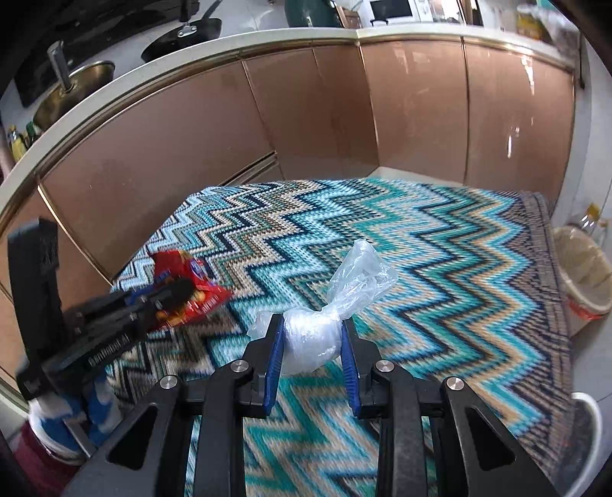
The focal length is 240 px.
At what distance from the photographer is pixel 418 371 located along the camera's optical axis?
0.444 ft

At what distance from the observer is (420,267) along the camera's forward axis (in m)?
0.192

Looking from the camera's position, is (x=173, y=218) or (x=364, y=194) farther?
(x=173, y=218)

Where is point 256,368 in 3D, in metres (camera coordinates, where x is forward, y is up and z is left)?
(0.078, -0.040, 0.020)

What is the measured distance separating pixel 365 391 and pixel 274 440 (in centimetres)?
10.2

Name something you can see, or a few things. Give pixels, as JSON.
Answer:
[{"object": "knotted clear plastic bag", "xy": [336, 310]}, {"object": "white bin", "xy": [591, 428]}, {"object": "lined waste bin", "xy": [583, 267]}]

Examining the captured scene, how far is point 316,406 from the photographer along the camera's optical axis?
13.7 cm

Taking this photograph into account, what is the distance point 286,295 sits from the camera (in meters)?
0.208

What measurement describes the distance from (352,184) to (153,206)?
1.447ft

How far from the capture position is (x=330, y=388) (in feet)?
0.471

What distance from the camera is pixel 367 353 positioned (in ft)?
0.292

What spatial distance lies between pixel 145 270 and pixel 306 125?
0.648 m

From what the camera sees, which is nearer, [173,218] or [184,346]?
[184,346]

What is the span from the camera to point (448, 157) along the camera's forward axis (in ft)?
2.734

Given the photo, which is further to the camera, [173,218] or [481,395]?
[173,218]

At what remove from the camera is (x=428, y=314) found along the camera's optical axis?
0.162m

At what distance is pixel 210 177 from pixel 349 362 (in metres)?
0.574

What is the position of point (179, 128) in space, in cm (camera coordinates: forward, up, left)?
(41.5, 30.1, 30.1)
